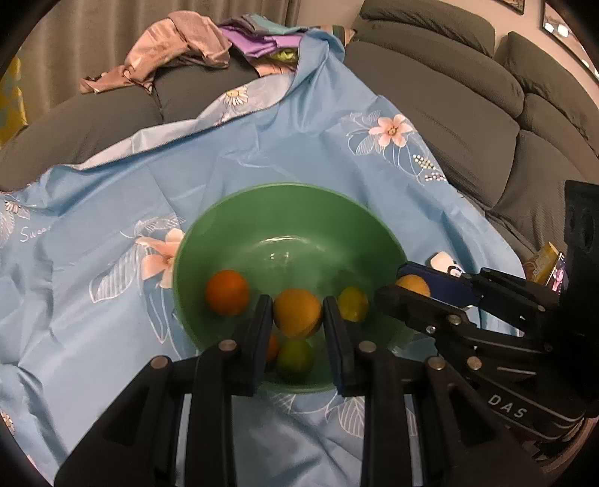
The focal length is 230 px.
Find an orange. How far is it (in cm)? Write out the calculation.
Position in the image: (227, 292)
Edges: (227, 269), (227, 316)
Span in pixels = 316 - 269 = 47 px
Real span ≈ 4.5 cm
Depth = focal length * real span / span in pixels = 230 * 4.5 / 47 = 22.0 cm
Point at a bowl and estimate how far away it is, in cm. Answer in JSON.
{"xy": [300, 210], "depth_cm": 26.9}
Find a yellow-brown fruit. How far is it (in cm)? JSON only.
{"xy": [298, 311], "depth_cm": 10.6}
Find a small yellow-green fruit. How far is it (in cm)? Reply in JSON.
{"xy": [354, 302], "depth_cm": 21.9}
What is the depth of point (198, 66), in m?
0.39
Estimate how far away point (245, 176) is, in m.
0.38
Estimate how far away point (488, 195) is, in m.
0.51
